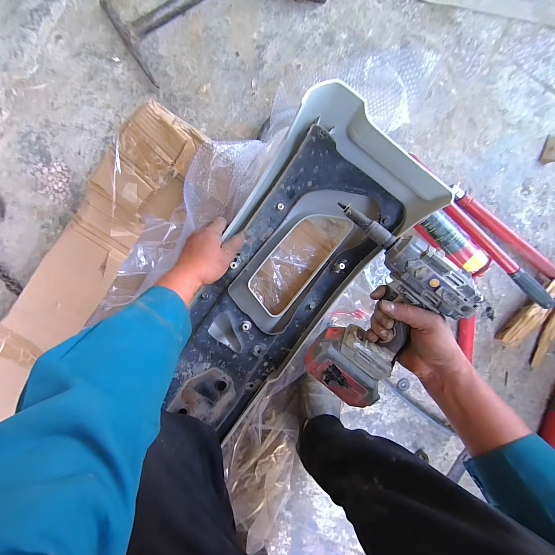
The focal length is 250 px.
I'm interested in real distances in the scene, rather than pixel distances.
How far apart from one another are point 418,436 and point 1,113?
1149 millimetres

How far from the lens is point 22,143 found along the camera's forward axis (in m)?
0.52

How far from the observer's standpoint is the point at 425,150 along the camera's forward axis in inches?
23.59

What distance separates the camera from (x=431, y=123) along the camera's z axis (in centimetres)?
59.9

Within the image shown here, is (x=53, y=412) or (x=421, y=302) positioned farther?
(x=421, y=302)

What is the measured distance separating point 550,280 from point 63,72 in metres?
1.18

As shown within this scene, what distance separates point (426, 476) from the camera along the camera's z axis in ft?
0.93

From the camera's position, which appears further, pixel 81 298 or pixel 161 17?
pixel 161 17

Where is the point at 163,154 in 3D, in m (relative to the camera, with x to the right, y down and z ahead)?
(-0.171, -0.184, 0.382)

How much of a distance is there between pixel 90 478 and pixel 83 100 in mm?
672

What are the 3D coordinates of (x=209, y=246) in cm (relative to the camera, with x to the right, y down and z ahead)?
(-11.6, -5.4, 43.5)

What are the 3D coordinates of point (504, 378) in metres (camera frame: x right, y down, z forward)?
(0.567, 0.253, 0.637)

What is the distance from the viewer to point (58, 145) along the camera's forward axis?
1.738 ft

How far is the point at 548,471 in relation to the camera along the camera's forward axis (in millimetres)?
272

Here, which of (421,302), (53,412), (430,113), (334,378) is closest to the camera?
(53,412)

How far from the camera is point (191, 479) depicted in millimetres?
375

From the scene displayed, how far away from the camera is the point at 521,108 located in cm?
63.0

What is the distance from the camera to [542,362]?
64.1 centimetres

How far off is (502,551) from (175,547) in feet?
1.08

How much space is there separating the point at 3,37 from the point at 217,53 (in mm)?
411

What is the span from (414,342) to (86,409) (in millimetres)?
379

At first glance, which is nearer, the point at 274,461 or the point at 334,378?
the point at 334,378

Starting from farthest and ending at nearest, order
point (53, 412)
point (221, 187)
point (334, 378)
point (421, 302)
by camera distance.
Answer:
point (221, 187), point (334, 378), point (421, 302), point (53, 412)
